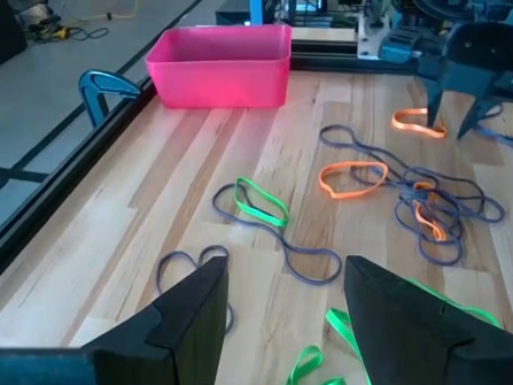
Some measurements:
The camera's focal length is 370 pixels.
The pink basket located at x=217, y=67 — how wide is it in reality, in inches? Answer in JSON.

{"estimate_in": 6.9}

